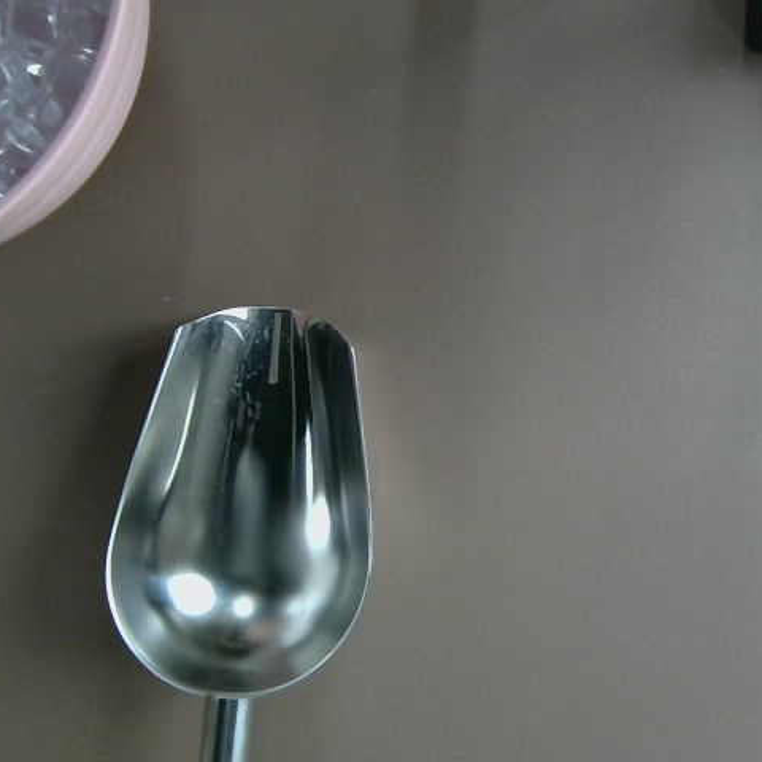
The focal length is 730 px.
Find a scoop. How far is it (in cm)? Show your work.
Position in the image: (240, 546)
Opposite edges: (201, 694), (307, 315)
Apparent size = sqrt((307 - 201)^2 + (694 - 315)^2) = 394 px
Real size ≈ 15.2 cm
Distance from the camera = focal length * real size / apparent size = 730 * 15.2 / 394 = 28.2 cm
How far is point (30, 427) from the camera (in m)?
0.309
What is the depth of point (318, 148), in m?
0.309
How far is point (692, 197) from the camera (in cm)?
32.1
